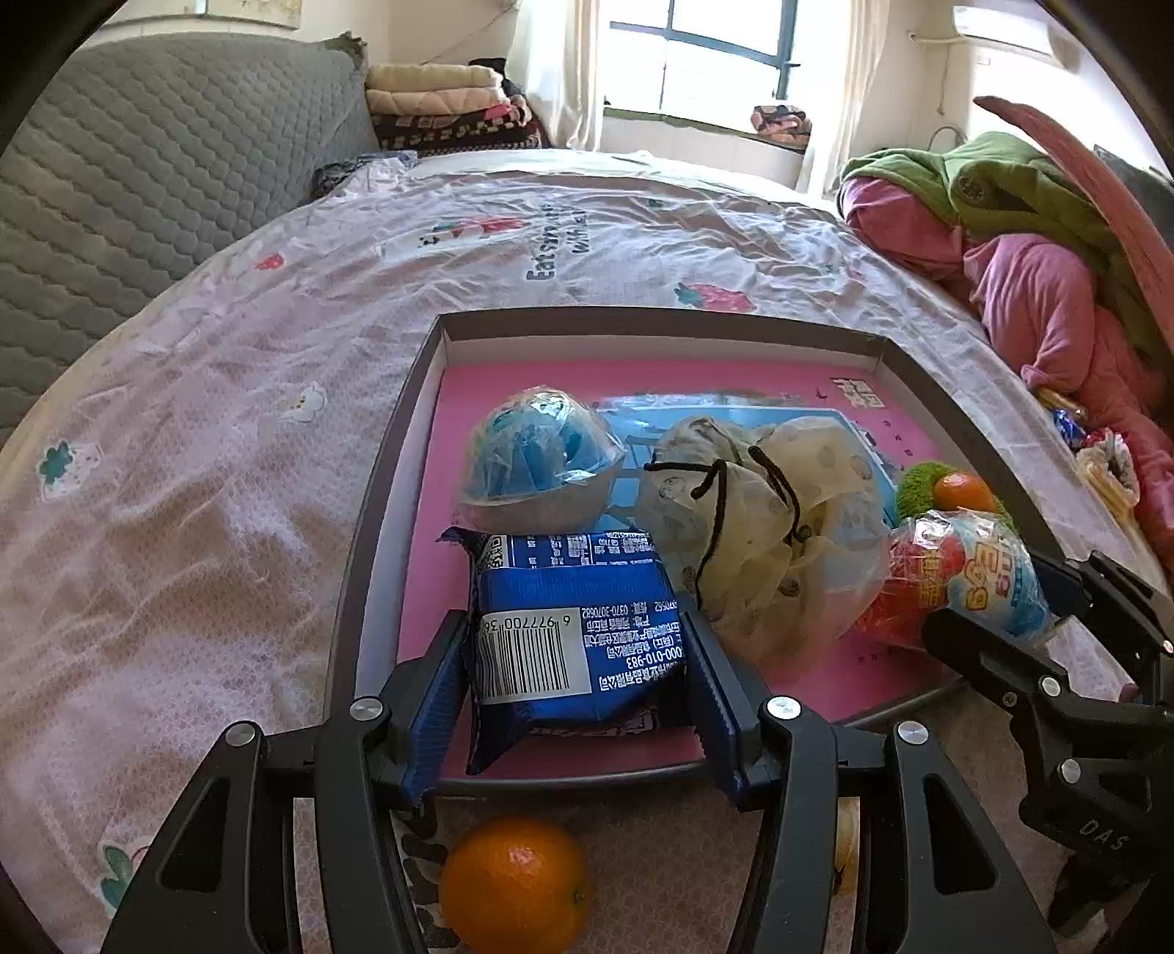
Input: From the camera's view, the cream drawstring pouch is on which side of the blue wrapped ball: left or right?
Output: Right.
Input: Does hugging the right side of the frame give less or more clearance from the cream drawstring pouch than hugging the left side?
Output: Less.
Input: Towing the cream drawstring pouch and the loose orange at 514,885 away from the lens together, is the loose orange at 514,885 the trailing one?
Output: Yes.
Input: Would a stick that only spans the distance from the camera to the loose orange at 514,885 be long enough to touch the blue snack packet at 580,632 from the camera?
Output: No.
